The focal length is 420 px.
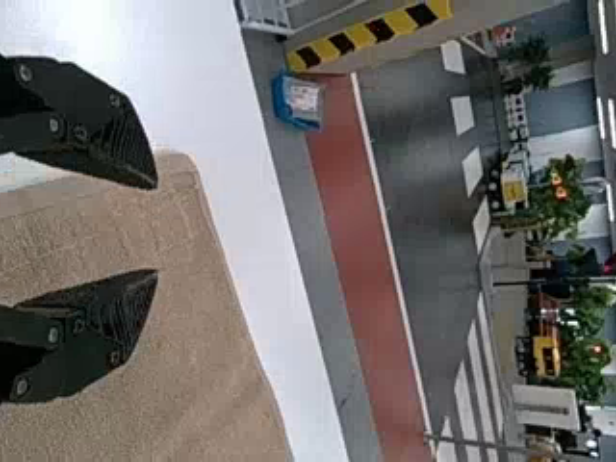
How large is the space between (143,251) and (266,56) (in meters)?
1.83

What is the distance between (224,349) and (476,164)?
311.84 inches

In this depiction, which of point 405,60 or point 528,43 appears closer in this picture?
point 405,60

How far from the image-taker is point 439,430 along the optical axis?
12.162 ft

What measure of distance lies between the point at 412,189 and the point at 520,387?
15.731 feet

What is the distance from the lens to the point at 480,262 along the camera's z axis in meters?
6.57

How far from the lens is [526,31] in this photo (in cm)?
1272.3

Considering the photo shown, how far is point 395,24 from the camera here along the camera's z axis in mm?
1826

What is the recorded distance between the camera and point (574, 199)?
8.28 meters

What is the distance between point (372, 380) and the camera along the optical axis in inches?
101.95

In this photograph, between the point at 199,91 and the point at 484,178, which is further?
the point at 484,178

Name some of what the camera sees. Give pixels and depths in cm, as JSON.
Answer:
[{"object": "towel", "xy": [181, 355], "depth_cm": 33.4}]

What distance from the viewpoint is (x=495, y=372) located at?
641.1 centimetres

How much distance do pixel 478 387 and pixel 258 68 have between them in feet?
16.12

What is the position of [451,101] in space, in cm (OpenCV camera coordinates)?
(211.3, -191.8, 615.5)

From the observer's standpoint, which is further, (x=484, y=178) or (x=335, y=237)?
(x=484, y=178)

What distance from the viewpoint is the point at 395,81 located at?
3755mm

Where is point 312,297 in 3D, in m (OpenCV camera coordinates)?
(0.023, 0.329, 2.074)
